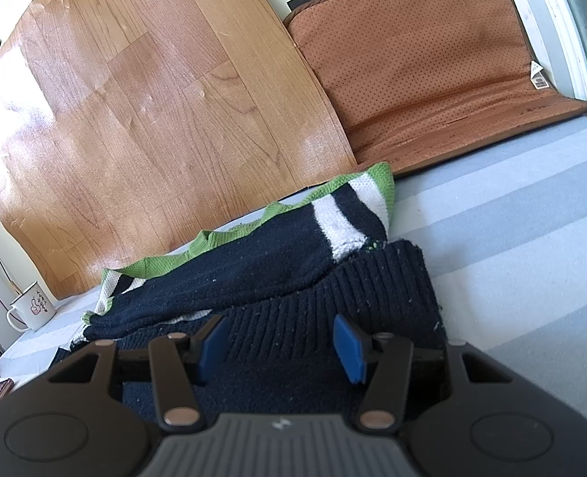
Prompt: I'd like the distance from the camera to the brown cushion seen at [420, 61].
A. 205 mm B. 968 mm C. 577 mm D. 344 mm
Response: D.

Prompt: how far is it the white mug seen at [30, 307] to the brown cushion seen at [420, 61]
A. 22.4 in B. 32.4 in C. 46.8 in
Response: B.

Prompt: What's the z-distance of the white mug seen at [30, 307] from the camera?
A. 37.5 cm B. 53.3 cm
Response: B.

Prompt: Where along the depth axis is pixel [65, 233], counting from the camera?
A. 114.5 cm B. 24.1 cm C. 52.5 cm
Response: C.

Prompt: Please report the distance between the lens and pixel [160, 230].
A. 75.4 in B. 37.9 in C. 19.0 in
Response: C.

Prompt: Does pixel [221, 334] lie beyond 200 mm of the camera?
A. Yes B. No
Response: B.

